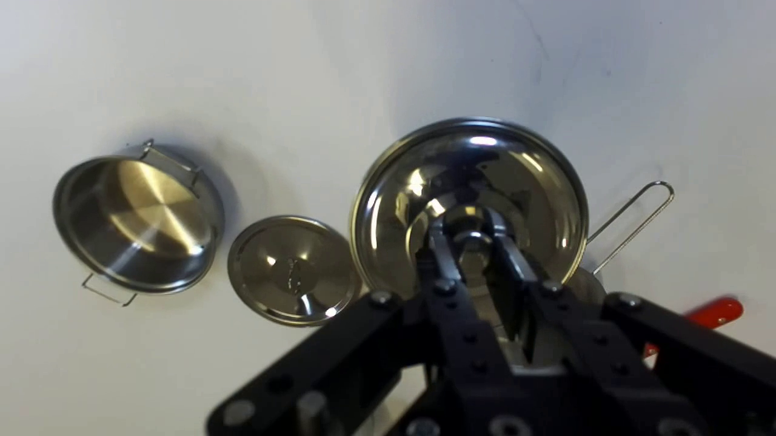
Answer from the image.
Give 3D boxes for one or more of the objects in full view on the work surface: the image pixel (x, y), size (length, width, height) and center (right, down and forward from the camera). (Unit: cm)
- metal pot: [145, 218], [10.1, 9.7, 3.5], [-15.6, 0.1, 29.4] cm

